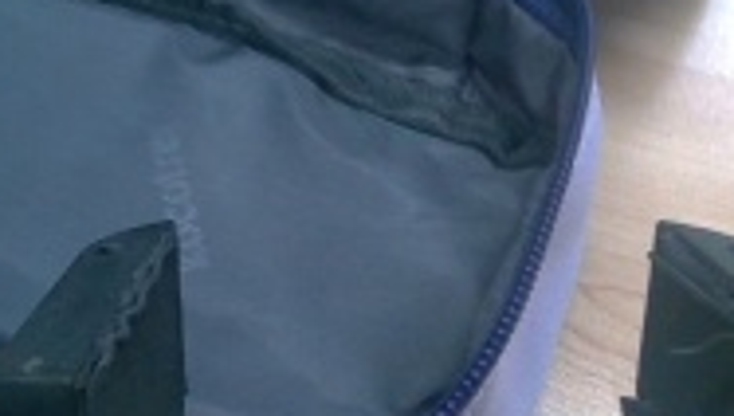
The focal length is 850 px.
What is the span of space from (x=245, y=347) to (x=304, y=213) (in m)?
0.03

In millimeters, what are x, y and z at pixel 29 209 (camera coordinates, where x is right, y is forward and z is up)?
(-67, 167, 0)

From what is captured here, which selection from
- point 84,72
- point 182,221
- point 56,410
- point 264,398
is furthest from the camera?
point 84,72

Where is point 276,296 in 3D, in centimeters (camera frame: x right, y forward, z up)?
(-1.7, 15.7, -1.6)

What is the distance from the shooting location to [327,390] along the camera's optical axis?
145 mm

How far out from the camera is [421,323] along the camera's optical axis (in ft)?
0.50

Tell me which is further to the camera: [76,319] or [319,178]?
[319,178]

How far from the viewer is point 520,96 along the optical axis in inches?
6.83

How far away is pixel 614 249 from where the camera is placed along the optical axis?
0.17 meters

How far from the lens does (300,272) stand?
0.523ft

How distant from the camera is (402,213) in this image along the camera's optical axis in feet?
0.54

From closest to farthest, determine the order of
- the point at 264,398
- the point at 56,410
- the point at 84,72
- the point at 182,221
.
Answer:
the point at 56,410 → the point at 264,398 → the point at 182,221 → the point at 84,72

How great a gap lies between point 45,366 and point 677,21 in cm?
17.9

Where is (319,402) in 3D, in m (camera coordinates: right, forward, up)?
(-0.008, 0.144, -0.033)

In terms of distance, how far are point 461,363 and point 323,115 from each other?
62 mm

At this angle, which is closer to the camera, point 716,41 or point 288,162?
point 288,162

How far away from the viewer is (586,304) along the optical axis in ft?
0.54

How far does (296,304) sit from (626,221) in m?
0.07

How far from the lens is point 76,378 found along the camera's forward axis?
67 mm

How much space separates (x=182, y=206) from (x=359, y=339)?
1.79 inches

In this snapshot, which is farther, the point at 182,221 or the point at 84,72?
the point at 84,72

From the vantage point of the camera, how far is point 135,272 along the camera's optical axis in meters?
0.09

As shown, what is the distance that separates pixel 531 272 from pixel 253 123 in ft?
0.26
